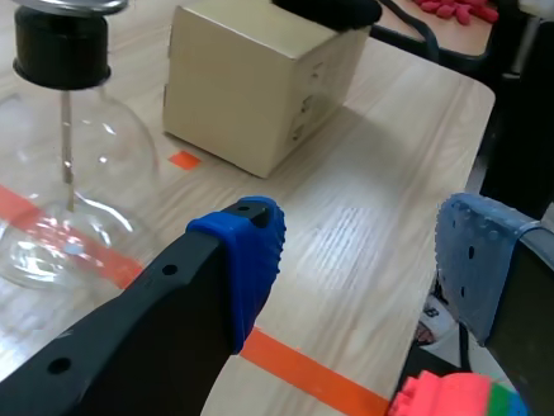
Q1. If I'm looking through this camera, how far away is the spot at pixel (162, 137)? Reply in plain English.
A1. Looks like 16.2 inches.

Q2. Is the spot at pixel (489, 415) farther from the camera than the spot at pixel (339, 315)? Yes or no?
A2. no

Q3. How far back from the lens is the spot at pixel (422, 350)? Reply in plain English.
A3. About 22.7 inches.

